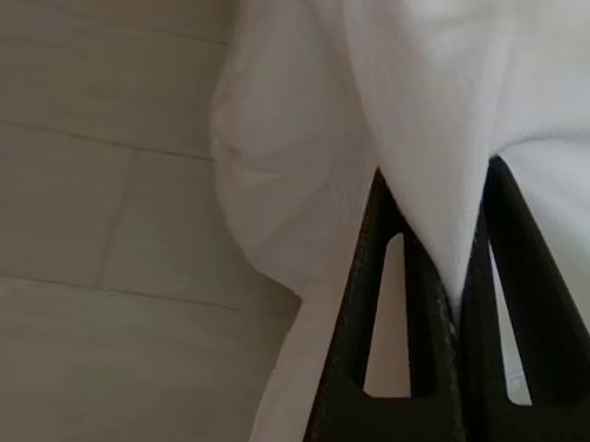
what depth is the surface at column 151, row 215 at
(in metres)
It's 0.959 metres away.
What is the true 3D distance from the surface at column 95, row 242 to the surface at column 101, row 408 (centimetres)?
~19.7 centimetres
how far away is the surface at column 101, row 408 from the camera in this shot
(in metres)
Roughly 0.853 metres from the viewpoint.
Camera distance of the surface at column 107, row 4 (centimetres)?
109.3 centimetres from the camera.
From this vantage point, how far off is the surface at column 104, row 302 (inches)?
That's 35.6 inches.
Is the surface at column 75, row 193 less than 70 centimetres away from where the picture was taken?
no
